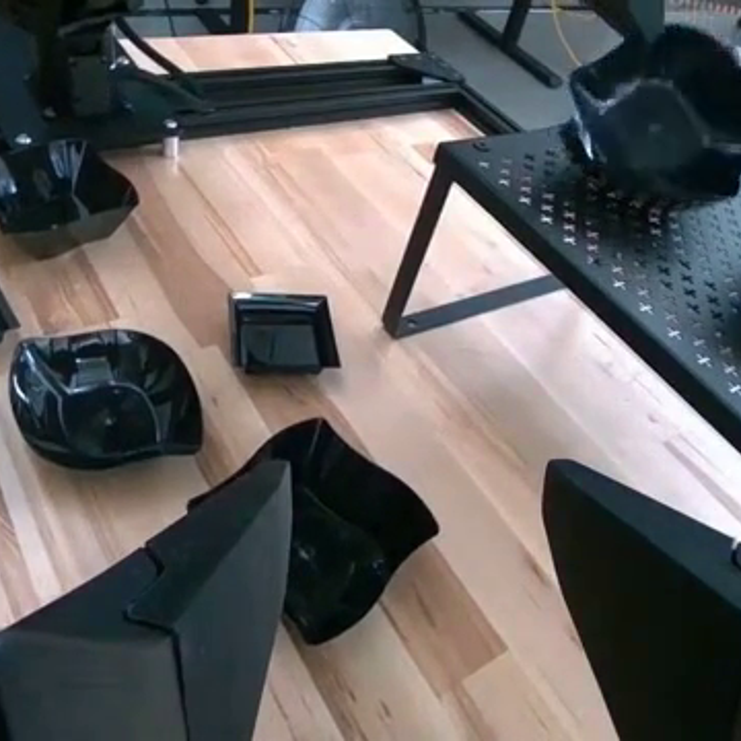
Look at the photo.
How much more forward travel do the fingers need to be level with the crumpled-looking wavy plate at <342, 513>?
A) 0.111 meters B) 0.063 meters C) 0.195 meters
C) 0.195 meters

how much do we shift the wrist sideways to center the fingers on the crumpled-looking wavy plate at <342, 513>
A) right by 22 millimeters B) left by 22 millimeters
B) left by 22 millimeters

